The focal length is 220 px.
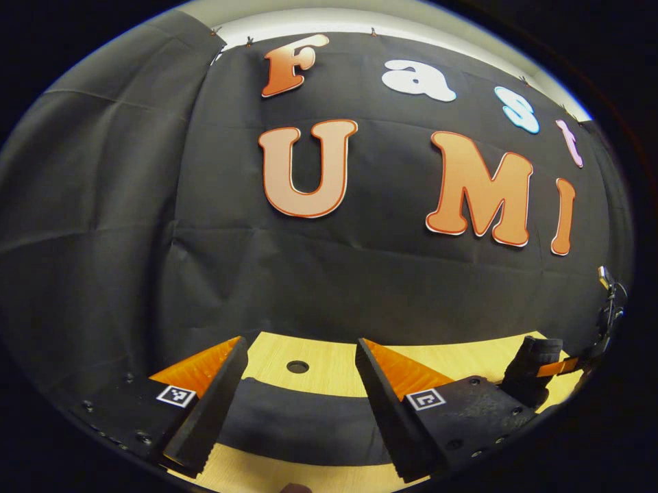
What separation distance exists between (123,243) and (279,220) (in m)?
0.44

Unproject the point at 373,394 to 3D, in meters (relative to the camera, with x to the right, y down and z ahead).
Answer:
(0.027, 0.091, 0.092)

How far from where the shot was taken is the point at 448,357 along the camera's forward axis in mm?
482

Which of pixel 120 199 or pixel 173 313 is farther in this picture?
pixel 173 313

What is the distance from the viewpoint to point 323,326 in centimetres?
57.4

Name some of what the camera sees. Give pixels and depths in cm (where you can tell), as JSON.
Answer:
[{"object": "table", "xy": [332, 373], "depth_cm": 41.6}, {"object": "black cloth wall", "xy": [140, 239], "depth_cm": 42.7}, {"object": "jeans", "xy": [295, 421]}]

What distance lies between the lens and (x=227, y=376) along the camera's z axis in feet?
0.30

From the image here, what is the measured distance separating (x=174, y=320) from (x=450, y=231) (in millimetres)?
821

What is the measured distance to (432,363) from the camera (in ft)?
1.49

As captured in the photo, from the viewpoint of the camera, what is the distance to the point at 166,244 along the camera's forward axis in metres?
0.52

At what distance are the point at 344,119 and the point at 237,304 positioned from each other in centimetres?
64.7

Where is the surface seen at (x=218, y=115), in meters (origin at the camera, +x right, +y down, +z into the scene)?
(-0.323, -0.469, 0.501)

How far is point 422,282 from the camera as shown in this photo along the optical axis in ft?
1.69

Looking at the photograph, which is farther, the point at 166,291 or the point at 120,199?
the point at 166,291

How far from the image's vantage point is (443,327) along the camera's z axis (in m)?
0.53

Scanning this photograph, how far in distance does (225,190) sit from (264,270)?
0.922 ft

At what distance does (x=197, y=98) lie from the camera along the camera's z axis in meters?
0.48
